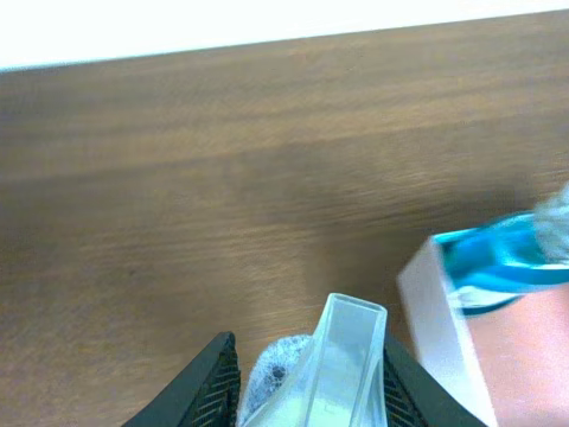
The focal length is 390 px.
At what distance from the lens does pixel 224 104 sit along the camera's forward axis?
40.2 cm

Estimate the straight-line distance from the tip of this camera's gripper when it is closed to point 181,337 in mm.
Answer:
233

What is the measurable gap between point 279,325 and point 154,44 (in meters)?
0.334

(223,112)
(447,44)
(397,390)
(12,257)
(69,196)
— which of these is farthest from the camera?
(447,44)

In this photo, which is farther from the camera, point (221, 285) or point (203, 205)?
point (203, 205)

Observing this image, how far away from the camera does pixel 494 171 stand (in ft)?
1.157

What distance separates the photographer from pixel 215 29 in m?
0.423

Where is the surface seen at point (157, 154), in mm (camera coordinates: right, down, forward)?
(-122, -57, 379)

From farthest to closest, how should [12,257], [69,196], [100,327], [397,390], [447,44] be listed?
[447,44] → [69,196] → [12,257] → [100,327] → [397,390]

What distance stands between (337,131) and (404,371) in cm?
33.3

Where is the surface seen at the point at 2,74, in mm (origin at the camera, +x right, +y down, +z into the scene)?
(-308, -153, 437)

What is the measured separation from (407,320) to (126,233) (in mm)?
249

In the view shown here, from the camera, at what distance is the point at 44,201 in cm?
36.2

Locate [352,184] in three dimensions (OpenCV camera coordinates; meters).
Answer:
(0.063, -0.027, 0.353)

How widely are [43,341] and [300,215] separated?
227 millimetres

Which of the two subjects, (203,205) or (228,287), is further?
(203,205)

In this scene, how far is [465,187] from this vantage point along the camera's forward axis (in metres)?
0.346

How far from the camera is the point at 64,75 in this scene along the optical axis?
43.2 cm

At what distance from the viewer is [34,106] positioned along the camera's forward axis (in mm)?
414

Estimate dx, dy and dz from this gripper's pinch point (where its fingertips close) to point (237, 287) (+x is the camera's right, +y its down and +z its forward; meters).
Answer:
(-0.042, 0.027, 0.222)

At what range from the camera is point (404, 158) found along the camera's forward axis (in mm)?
363

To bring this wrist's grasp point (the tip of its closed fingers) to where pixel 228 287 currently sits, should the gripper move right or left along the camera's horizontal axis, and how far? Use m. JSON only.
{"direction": "left", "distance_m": 0.050}

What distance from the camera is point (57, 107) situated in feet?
1.350

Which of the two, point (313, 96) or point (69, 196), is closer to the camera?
point (69, 196)

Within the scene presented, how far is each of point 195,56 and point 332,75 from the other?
0.511ft

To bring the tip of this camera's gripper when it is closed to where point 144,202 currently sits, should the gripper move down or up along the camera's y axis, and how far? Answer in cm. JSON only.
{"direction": "up", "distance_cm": 4.4}

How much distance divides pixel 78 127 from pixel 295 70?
0.758ft
